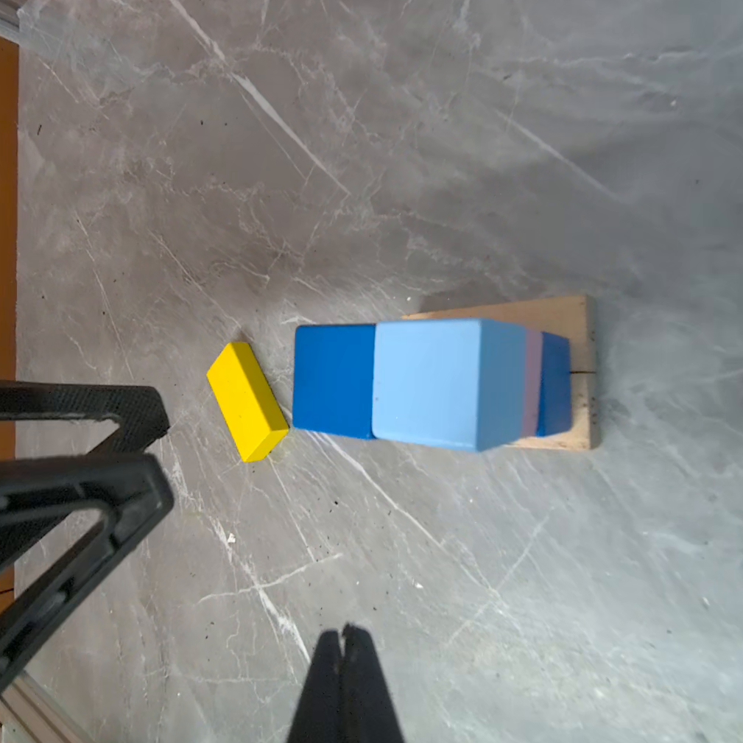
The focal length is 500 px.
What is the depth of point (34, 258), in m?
0.535
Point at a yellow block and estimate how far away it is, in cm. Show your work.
Position in the image: (254, 417)
Edge pixels: (224, 349), (269, 452)
Apparent size = √((269 - 224)² + (452 - 349)²) = 112 px
Actual size ≈ 6.4 cm
Depth = focal length · actual size / apparent size = 500 · 6.4 / 112 = 28.6 cm
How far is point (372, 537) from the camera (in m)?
0.242
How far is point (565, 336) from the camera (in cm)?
17.2
